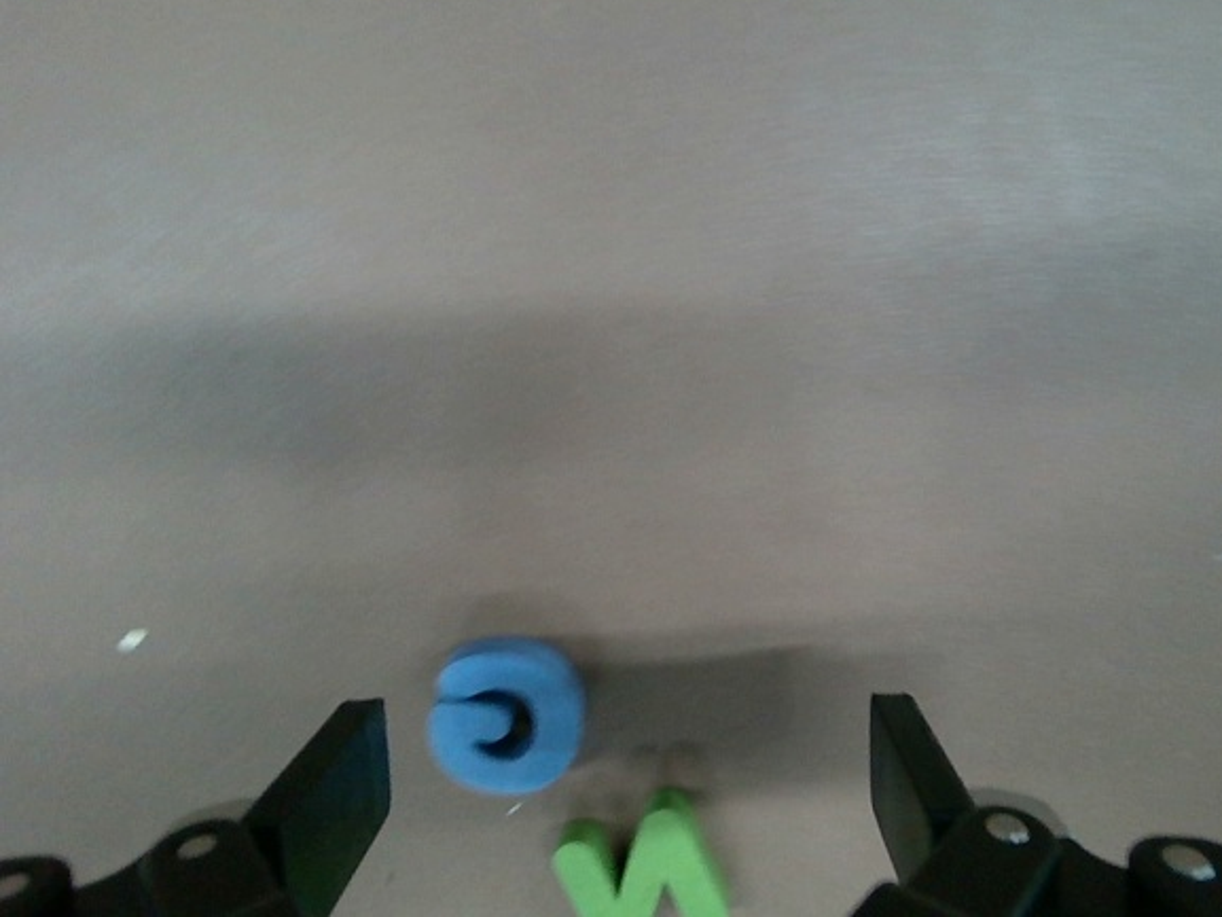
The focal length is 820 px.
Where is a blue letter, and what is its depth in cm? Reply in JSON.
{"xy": [507, 712], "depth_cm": 16.6}
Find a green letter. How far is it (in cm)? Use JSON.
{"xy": [647, 865], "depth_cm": 17.1}
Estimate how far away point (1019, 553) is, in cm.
16.8
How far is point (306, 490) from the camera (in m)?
0.17
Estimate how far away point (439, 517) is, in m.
0.17
